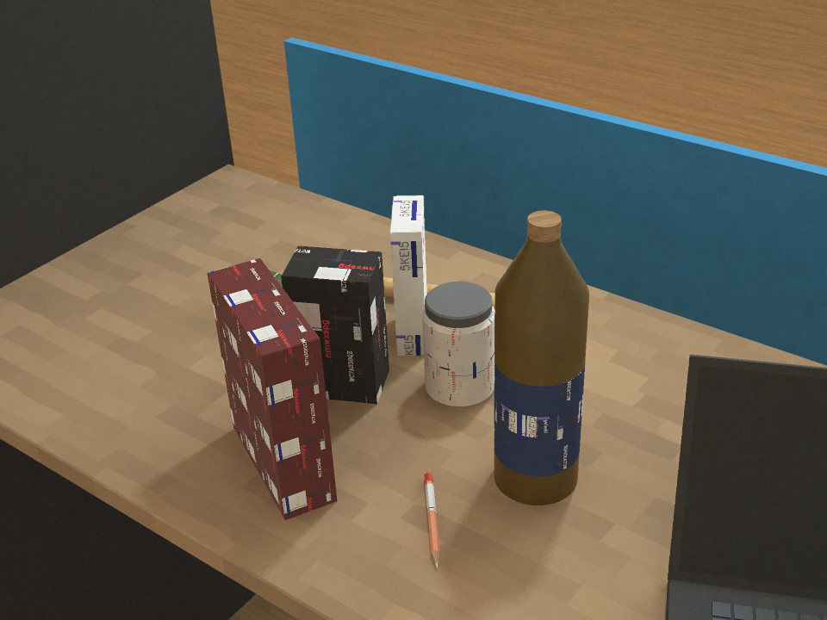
1. How far away does the jar @ [458, 344] sit from the point where this was shot? Report lengths in inches. Roughly is fine. Leave out the unit.
47
2. How far away does the box @ [408, 272] sit from the point where this was shot? Report lengths in inches. Roughly is fine. Leave out the unit.
50
3. How far away does the bottle @ [539, 368] sit from the point where this was shot? Report lengths in inches. Roughly is fine. Leave out the unit.
40
4. How wide is the bottle @ [539, 368] from the gripper's point of view? Report lengths in inches. Roughly is fine. Leave out the unit.
3
5. With the gripper opened to 3 inches, will the box @ [408, 272] fit between the fingers?
Yes
6. How long is the box @ [408, 272] at its longest point? Report lengths in inches. Roughly is fine. Leave out the unit.
8
7. What's the as-the-crow-flies distance from the bottle @ [539, 368] to the jar @ [458, 344]? Report lengths in inches. Roughly is fine. Leave out the unit.
7
